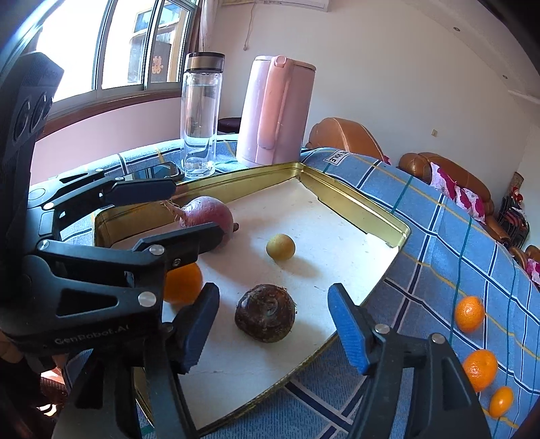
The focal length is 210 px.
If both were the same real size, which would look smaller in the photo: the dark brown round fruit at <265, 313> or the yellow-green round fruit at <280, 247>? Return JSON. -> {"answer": "the yellow-green round fruit"}
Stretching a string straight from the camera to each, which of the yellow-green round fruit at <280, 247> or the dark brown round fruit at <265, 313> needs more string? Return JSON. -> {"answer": "the yellow-green round fruit"}
